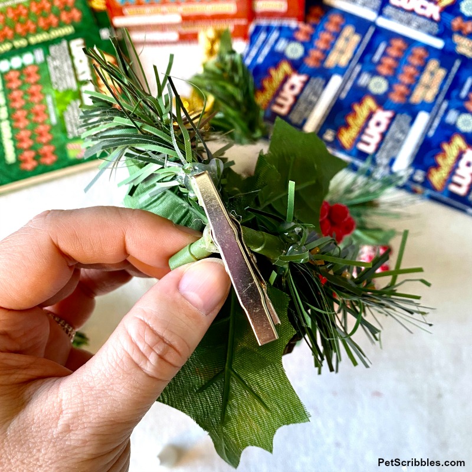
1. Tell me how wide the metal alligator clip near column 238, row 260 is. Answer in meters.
0.008 m
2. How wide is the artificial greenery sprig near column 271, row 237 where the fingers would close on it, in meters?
0.091 m
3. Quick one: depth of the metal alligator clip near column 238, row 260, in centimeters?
17.3 cm
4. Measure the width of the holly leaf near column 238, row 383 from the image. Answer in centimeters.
3.7 cm
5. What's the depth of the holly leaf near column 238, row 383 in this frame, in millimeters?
199 mm
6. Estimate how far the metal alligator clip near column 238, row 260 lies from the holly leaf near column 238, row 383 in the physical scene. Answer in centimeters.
4.7 cm
